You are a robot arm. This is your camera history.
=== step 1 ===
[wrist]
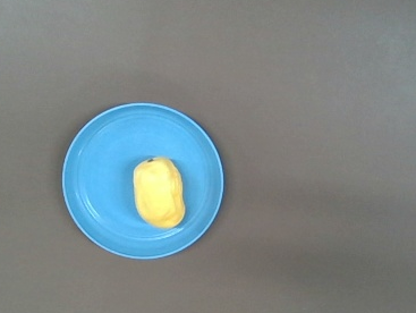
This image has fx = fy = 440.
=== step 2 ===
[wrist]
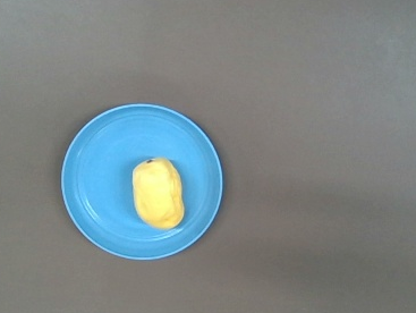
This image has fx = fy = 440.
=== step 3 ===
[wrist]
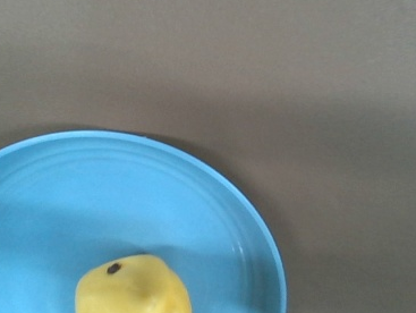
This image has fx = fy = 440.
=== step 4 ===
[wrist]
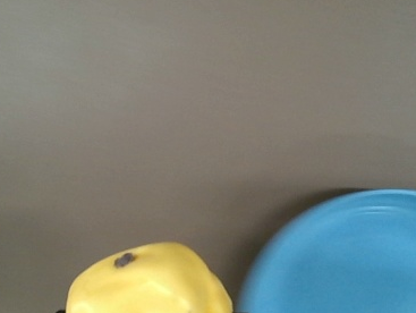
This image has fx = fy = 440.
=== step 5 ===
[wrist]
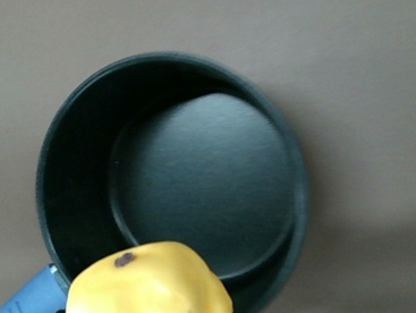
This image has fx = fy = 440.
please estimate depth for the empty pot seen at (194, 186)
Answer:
13.2 inches
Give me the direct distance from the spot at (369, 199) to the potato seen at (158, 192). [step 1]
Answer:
10.9 inches
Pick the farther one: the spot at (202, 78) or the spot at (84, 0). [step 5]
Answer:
The spot at (84, 0)
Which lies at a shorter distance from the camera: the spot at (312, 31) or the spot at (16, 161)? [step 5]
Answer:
The spot at (312, 31)
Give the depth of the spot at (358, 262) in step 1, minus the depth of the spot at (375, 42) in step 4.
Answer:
10.8 inches
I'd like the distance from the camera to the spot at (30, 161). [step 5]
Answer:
15.2 inches
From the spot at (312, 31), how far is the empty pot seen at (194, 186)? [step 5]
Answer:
5.5 inches
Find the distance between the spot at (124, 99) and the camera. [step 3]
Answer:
8.7 inches
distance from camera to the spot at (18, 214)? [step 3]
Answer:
9.0 inches
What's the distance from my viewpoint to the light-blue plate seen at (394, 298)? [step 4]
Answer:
13.1 inches
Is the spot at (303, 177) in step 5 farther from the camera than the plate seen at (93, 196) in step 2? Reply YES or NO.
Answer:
NO
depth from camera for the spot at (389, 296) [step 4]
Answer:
13.1 inches
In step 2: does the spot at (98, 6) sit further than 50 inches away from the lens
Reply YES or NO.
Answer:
NO
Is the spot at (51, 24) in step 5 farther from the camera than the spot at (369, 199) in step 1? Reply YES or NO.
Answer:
NO
